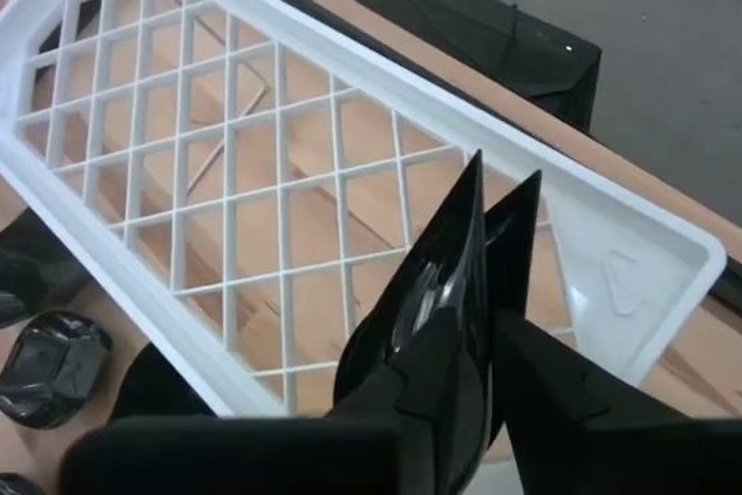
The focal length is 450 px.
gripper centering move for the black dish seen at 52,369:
Left by 0.296 m, then down by 0.143 m
